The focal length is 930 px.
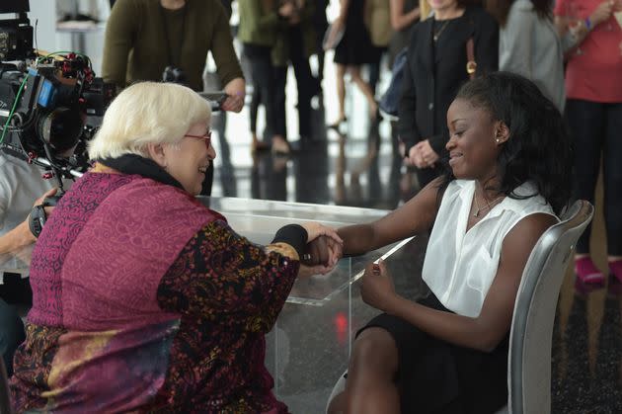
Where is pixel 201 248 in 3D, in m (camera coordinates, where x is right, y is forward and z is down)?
(-0.19, 1.60, 0.07)

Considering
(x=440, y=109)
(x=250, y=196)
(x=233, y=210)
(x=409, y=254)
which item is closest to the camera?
(x=233, y=210)

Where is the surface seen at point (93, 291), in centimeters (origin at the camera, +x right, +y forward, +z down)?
(-38, 163, 15)

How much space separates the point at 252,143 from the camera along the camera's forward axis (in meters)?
7.42

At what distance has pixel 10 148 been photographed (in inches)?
98.5

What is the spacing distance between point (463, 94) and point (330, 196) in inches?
148

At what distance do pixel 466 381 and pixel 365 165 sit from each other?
4.95 meters

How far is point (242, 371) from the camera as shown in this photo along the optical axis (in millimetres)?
1730

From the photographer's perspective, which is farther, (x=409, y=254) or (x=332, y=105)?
(x=332, y=105)

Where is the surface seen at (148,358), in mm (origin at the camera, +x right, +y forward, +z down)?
(-287, 1650, 267)

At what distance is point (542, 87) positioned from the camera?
3727 millimetres

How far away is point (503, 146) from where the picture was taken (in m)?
1.98

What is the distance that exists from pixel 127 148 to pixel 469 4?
2017 mm

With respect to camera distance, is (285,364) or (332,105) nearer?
(285,364)

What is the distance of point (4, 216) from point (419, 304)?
120 centimetres

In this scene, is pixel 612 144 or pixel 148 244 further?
pixel 612 144

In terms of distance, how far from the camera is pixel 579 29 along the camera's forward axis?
3879mm

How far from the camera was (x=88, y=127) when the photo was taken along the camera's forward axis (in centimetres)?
251

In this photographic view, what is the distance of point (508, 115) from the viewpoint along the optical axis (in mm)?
1969

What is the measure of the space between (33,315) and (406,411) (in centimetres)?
76

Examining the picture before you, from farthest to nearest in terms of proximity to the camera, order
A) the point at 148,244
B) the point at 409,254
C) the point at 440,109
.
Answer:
1. the point at 409,254
2. the point at 440,109
3. the point at 148,244

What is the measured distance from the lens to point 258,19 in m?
6.85

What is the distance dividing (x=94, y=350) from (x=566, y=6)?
293cm
